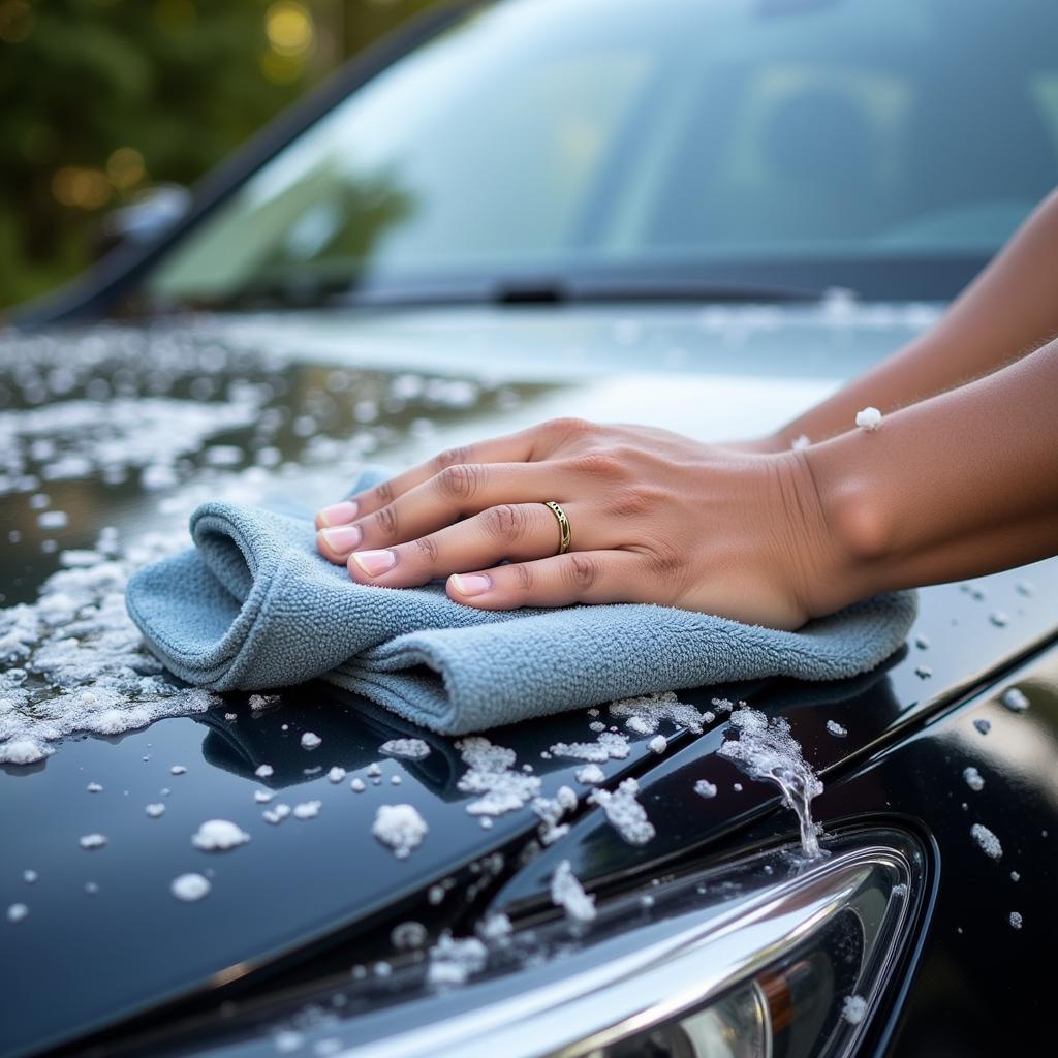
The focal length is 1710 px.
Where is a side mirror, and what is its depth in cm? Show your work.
Location: (141, 218)
Endpoints: (91, 248), (189, 191)
Apparent span = sqrt((189 - 91)^2 + (248 - 191)^2) = 113 px
Actual span ≈ 18.0 cm
Depth = focal length * actual span / apparent span = 1710 * 18.0 / 113 = 272.4 cm
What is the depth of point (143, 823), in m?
0.989
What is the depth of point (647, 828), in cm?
101.3
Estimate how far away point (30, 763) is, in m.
1.035
